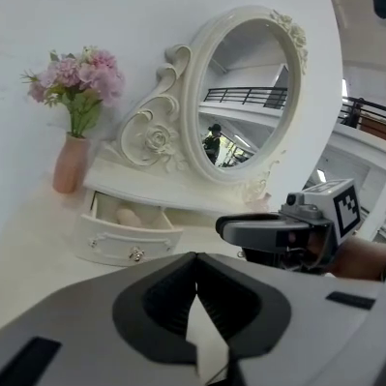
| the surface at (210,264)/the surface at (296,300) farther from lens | the surface at (210,264) |
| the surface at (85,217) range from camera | 170 mm |
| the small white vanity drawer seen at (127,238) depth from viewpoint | 198 mm |
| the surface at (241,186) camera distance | 606 mm |
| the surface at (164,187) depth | 371 mm |
